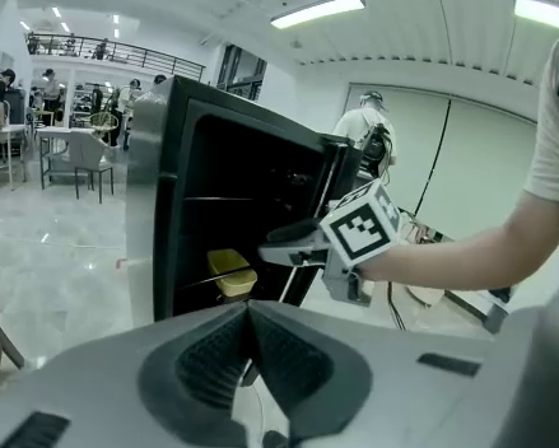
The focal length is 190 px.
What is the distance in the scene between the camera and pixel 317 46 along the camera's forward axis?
249.6 centimetres

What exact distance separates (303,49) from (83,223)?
4195 mm

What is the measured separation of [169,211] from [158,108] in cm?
13.3

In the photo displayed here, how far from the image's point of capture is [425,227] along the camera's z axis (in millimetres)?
2578

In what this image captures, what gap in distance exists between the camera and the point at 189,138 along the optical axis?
0.19 metres

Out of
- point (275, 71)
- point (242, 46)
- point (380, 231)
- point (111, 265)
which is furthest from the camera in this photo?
point (275, 71)

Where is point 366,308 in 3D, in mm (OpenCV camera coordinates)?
(804, 777, 1684)

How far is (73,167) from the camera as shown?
1.33 meters

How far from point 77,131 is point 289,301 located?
246.6 cm

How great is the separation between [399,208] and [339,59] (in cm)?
279.2

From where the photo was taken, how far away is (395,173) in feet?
9.27

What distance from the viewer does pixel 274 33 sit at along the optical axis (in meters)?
2.30

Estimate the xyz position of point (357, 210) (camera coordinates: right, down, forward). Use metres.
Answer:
(0.087, -0.014, 0.213)

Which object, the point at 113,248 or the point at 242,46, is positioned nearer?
the point at 113,248

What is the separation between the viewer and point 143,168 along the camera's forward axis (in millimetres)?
239

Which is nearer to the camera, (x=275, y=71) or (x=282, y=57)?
(x=282, y=57)

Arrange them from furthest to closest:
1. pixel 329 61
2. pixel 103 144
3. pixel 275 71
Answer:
pixel 275 71
pixel 329 61
pixel 103 144

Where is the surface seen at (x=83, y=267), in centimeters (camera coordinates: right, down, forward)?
(-135.5, 35.4, 93.3)

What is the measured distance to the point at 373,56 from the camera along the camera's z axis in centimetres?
236.3

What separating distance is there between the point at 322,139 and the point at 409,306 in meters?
2.24

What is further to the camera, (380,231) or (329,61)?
(329,61)

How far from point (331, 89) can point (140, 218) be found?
3974mm

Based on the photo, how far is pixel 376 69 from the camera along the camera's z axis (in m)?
2.50
